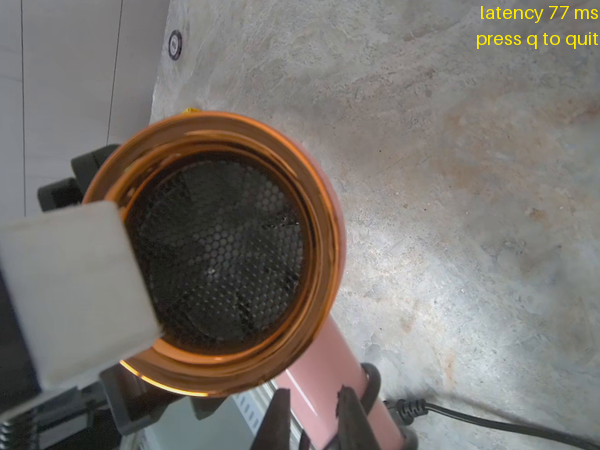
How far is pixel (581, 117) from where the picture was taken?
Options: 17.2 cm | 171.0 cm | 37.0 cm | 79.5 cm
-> 17.2 cm
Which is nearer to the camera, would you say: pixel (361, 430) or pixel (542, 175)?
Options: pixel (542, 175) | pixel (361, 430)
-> pixel (361, 430)
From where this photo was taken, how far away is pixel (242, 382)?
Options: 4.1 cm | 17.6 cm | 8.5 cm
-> 8.5 cm
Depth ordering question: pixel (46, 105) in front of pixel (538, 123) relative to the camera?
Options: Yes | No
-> No
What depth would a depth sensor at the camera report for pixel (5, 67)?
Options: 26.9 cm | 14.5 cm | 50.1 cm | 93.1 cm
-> 50.1 cm
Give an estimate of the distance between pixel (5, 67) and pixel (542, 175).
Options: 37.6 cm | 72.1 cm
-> 72.1 cm
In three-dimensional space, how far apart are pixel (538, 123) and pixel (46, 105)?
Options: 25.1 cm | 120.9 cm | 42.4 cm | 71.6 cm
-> 71.6 cm
